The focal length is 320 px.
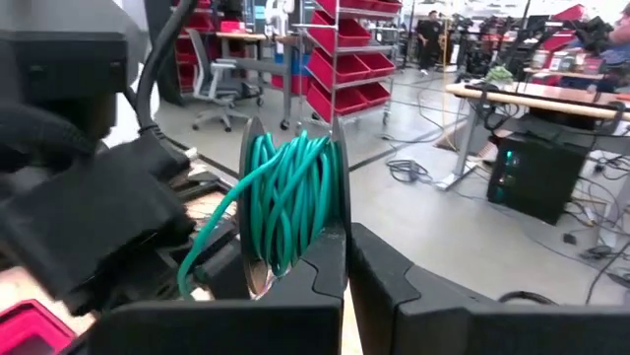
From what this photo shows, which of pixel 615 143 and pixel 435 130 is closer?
pixel 615 143

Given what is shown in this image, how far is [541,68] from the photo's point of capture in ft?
6.534

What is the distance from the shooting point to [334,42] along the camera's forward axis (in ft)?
9.388

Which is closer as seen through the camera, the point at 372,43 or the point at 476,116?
the point at 476,116

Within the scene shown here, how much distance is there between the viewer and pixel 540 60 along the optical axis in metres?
2.002

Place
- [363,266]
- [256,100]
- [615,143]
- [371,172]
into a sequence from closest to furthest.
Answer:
[363,266] < [615,143] < [371,172] < [256,100]

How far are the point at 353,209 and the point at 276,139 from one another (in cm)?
151.0

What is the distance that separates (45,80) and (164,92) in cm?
489.2

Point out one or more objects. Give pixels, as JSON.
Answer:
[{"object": "teal-green wire", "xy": [285, 201]}]

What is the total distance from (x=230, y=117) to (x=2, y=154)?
3983 mm

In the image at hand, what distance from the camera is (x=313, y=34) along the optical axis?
2958 millimetres

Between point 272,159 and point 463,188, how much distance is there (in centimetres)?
265.7

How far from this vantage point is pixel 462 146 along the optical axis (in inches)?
103.85

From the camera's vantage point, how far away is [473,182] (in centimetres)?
258.6

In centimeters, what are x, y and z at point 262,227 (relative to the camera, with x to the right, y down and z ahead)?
(-1.9, 1.6, 10.9)

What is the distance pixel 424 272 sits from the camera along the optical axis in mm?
70

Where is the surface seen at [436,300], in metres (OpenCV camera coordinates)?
(0.022, 0.022, 0.058)

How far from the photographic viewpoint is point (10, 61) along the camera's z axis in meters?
0.115
